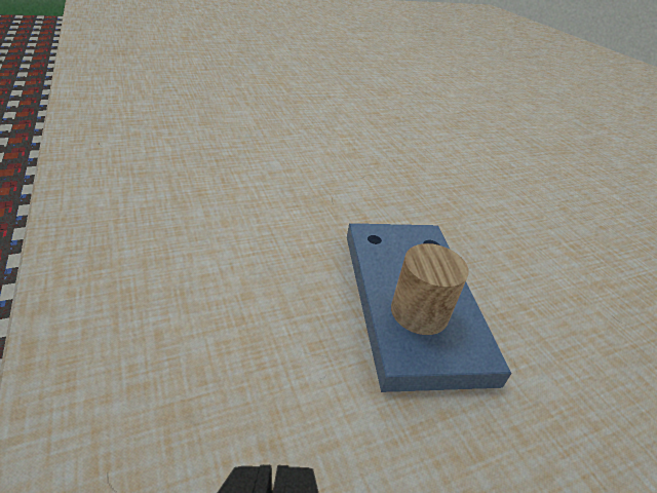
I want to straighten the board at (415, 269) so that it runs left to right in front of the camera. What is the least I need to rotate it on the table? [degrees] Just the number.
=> 84
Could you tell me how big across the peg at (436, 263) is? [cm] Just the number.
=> 2.8
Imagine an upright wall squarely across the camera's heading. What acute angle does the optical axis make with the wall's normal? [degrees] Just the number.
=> 39
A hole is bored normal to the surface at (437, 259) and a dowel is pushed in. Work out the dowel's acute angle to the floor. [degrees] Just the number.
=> 90
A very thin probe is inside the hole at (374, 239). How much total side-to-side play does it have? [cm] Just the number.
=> 0.8
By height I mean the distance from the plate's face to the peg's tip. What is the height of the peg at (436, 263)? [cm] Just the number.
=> 3.0
